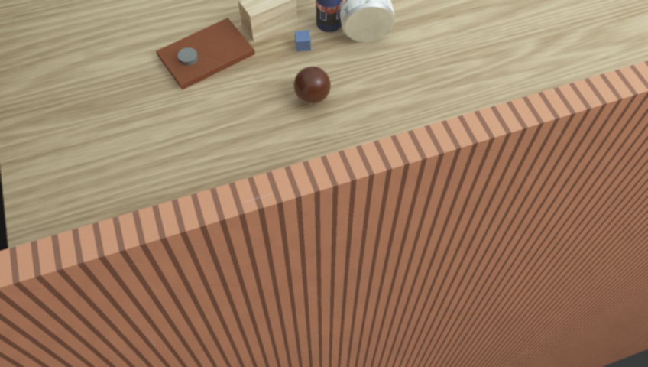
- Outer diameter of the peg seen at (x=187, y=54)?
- 1.2 inches
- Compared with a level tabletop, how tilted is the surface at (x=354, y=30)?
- 90 degrees
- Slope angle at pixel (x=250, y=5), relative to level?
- 0 degrees
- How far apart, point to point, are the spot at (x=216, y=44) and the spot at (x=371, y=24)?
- 9.9 inches
